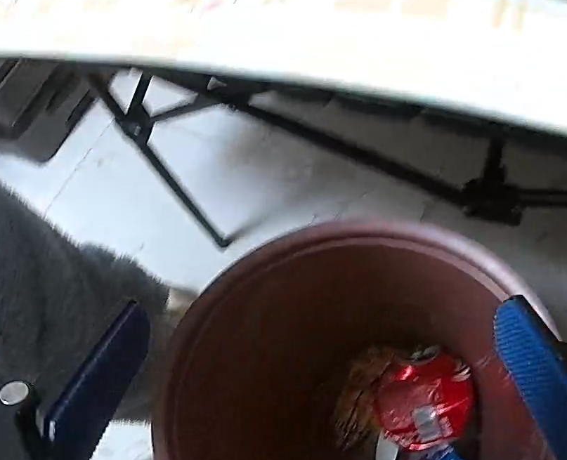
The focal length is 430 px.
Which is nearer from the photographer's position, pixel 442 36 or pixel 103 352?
pixel 103 352

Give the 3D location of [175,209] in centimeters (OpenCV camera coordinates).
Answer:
(-20.7, -3.6, 81.0)

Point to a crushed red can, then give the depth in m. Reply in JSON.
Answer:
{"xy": [421, 405], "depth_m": 0.378}

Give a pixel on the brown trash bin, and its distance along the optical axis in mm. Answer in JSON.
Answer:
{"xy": [211, 435], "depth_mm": 306}

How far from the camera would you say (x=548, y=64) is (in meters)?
0.117

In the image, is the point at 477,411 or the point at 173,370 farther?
the point at 477,411

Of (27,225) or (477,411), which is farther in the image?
(477,411)

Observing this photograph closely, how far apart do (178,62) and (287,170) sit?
597 mm

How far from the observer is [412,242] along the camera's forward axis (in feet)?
0.923

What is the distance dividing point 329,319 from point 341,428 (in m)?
0.128

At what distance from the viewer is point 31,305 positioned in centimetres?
25.9

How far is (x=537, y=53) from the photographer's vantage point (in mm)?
120

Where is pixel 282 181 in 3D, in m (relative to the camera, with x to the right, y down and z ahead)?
(-0.003, -0.086, 0.764)

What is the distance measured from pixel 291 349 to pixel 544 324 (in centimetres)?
32.3

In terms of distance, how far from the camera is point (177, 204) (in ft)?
2.684

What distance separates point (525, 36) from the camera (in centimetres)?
12.5

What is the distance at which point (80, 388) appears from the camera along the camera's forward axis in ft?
0.250

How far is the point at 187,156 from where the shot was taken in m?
0.870

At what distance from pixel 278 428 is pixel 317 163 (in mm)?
485
